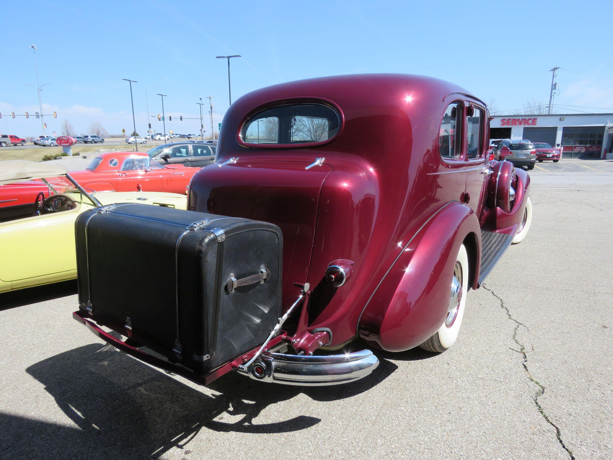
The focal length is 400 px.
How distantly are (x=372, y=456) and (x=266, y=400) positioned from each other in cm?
80

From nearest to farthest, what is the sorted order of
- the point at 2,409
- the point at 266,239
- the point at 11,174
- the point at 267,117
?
the point at 266,239 → the point at 2,409 → the point at 267,117 → the point at 11,174

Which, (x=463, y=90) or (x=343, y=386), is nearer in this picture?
(x=343, y=386)

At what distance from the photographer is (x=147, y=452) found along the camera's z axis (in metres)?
2.15

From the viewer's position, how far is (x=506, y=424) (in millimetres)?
2324

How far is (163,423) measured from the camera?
238cm

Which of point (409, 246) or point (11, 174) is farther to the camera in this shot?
point (11, 174)

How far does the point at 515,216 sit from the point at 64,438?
491 cm

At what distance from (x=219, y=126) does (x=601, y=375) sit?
12.3 ft

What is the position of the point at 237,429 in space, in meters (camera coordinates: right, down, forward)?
(-0.40, 1.16, 2.34)

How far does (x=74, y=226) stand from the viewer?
2588 mm

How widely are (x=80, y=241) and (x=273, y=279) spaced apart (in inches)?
47.2

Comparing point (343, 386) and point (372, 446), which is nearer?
point (372, 446)

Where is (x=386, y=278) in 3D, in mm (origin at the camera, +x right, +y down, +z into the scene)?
(493, 301, 2490)

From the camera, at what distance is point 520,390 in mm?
2633

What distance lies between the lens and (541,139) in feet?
119

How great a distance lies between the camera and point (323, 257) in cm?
236

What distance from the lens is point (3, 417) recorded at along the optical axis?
7.97 ft

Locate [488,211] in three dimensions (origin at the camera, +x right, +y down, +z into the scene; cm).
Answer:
(217, -22, 481)

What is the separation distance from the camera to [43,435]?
7.43ft

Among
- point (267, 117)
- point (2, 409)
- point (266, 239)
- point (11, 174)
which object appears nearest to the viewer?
point (266, 239)

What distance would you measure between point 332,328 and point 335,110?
152 cm

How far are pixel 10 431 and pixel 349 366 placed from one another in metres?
1.97
